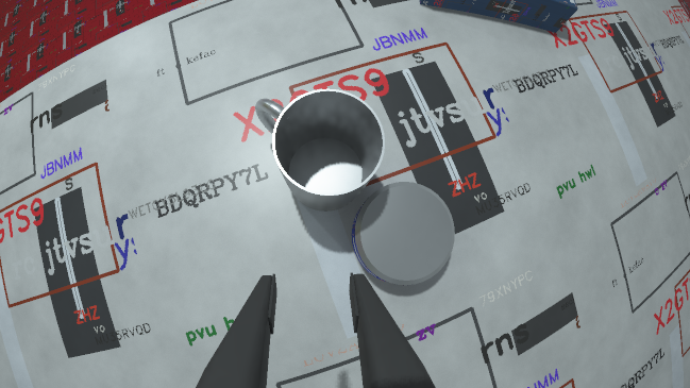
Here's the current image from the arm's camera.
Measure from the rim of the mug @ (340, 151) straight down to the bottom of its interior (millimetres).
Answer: approx. 91 millimeters
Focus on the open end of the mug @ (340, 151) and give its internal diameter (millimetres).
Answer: approx. 71 millimeters
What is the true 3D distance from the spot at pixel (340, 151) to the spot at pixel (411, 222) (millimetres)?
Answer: approx. 94 millimeters
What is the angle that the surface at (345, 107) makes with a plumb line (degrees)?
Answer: approx. 1 deg
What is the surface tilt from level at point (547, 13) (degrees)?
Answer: approx. 90 deg
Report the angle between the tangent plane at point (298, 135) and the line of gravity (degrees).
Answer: approx. 2 deg
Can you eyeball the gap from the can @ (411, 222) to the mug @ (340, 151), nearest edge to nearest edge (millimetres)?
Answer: approx. 8 millimeters
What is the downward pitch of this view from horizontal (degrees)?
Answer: approx. 79 deg
